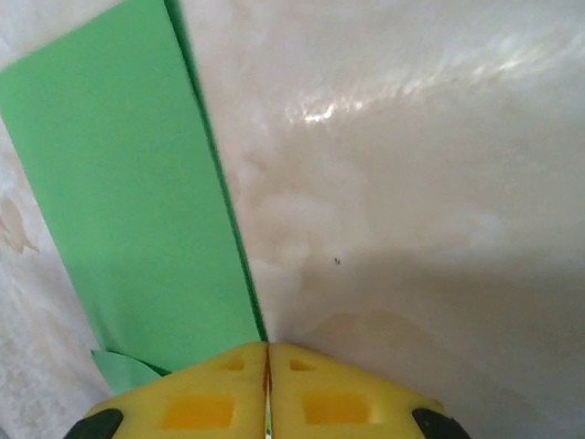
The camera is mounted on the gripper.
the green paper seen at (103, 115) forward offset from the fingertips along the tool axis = 3.8 cm
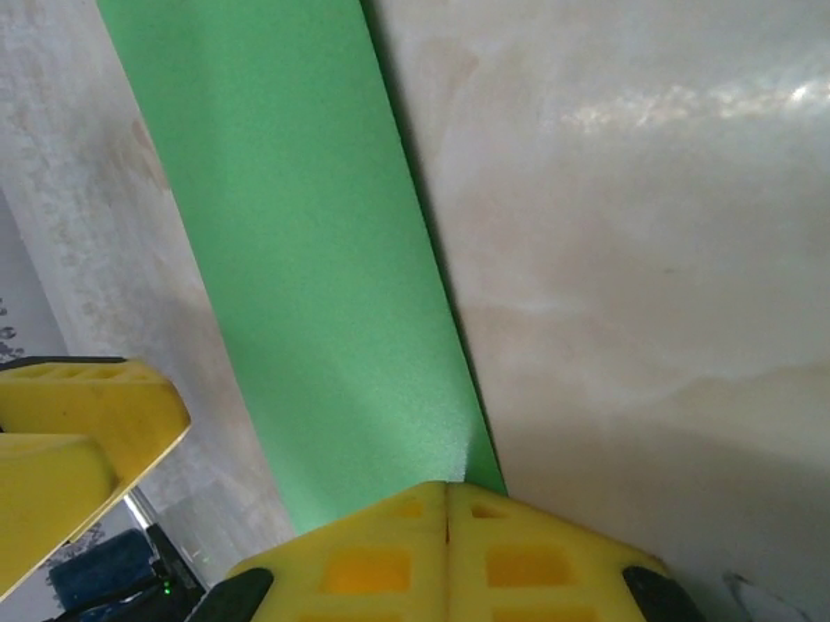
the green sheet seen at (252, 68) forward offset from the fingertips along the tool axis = 3.5 cm
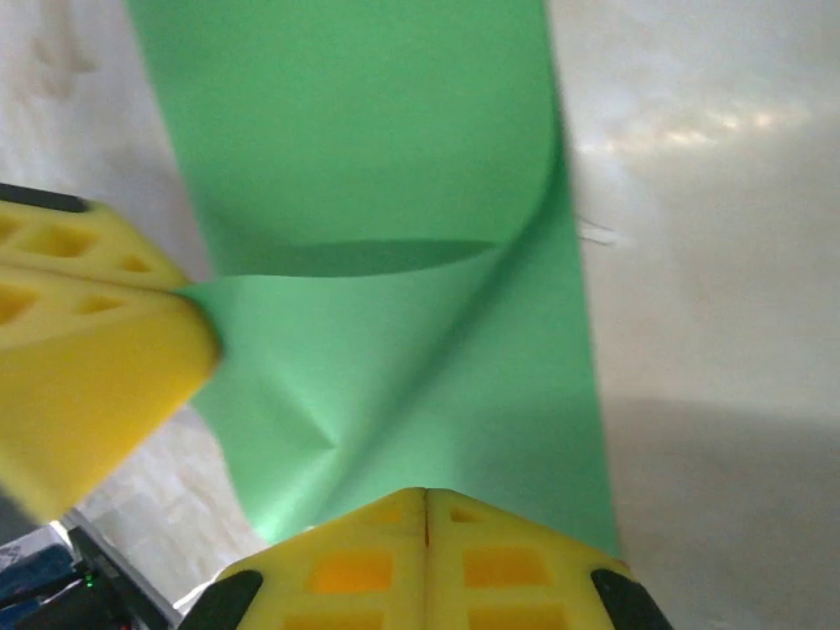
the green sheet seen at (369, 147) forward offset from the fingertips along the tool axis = 2.0 cm
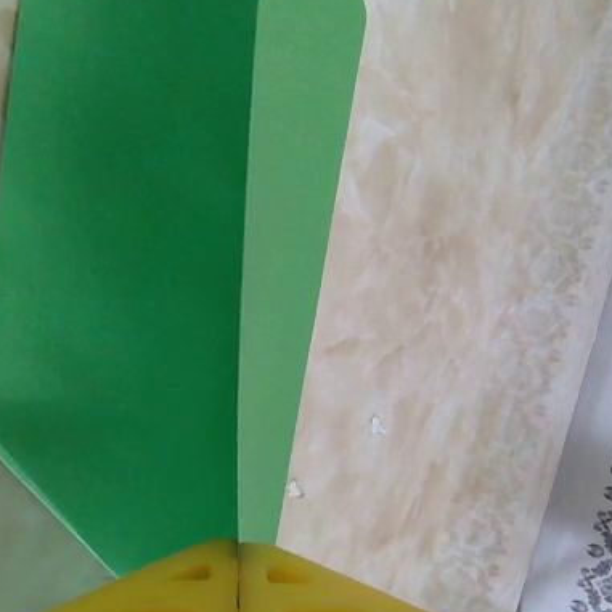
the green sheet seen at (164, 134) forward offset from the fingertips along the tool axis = 2.9 cm
